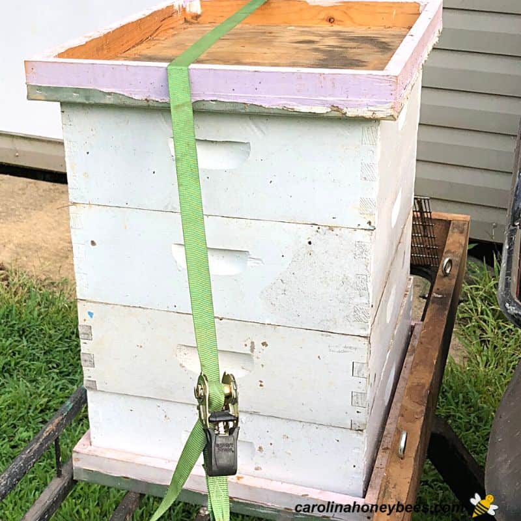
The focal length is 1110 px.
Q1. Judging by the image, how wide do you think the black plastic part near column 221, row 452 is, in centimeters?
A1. around 4.2 centimeters

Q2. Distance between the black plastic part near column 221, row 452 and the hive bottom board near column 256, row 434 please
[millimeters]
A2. around 310 millimeters

